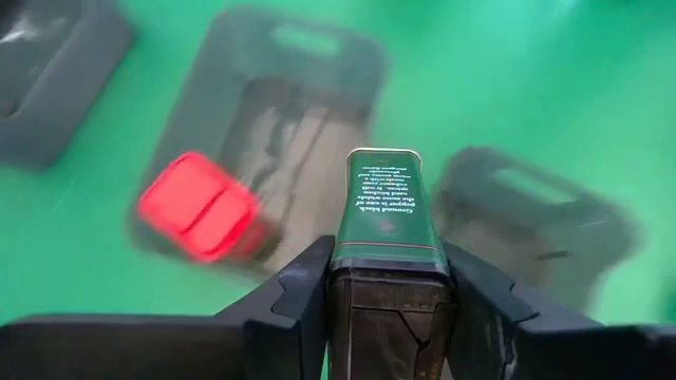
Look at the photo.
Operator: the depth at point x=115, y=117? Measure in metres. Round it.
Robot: 0.32
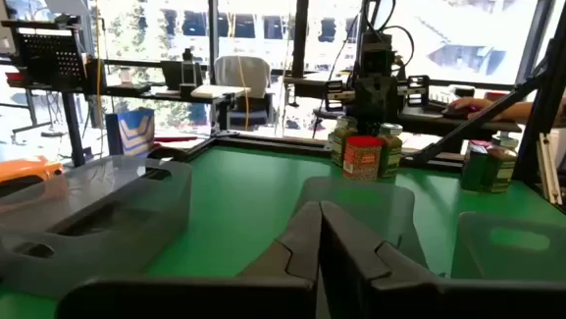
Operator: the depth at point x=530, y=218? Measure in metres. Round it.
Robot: 0.52
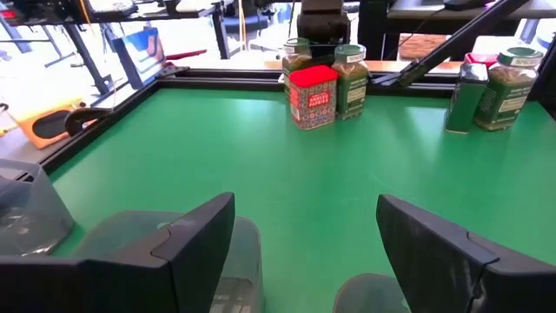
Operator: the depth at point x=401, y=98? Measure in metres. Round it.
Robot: 0.50
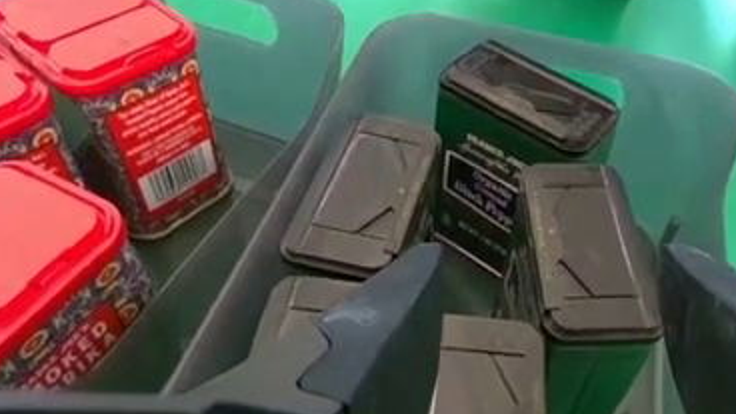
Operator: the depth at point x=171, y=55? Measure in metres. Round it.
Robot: 0.23
